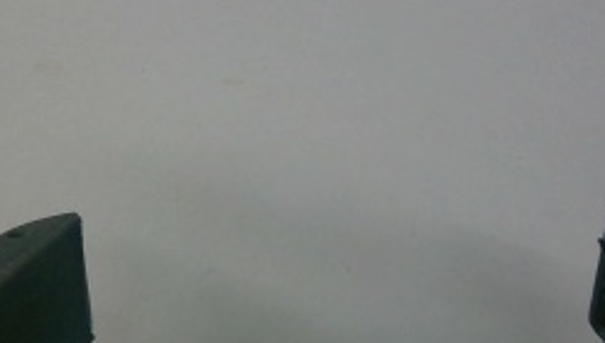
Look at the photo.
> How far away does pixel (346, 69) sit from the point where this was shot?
174 mm.
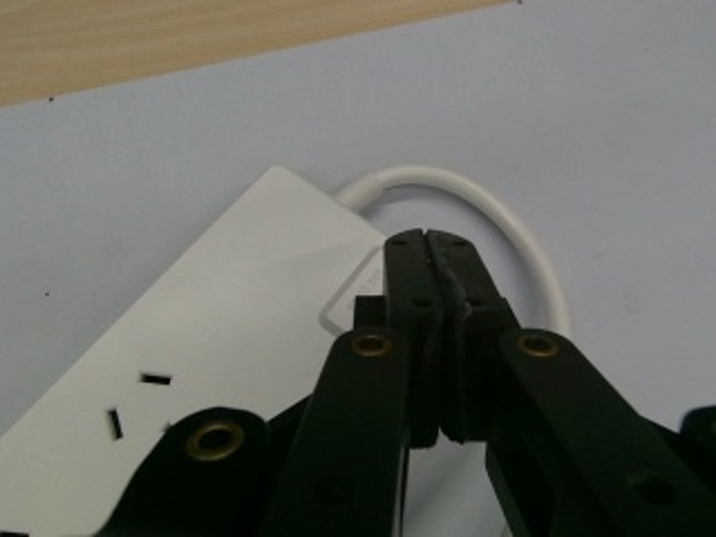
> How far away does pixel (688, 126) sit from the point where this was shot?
190 mm.
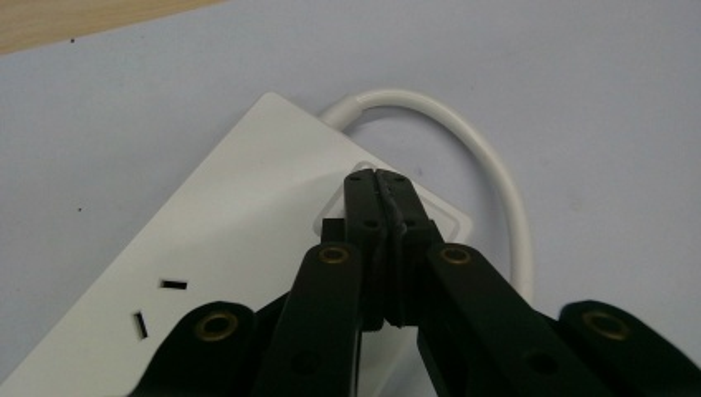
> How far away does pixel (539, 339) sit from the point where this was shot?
53 mm.
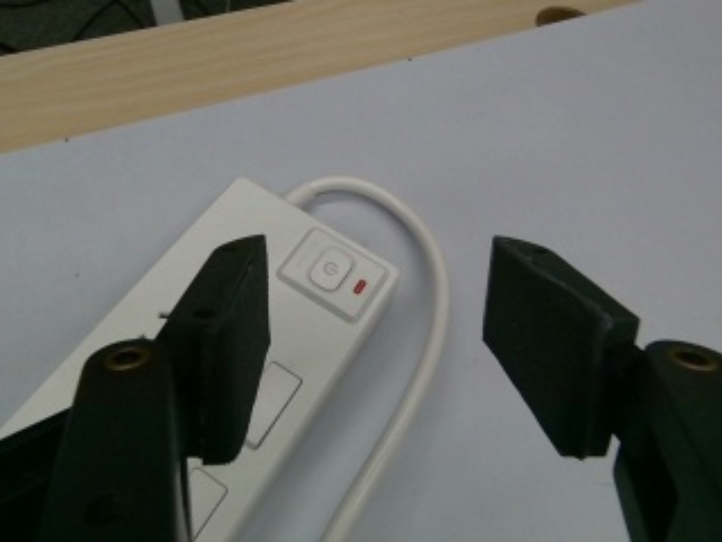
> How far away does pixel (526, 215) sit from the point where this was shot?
257 mm.
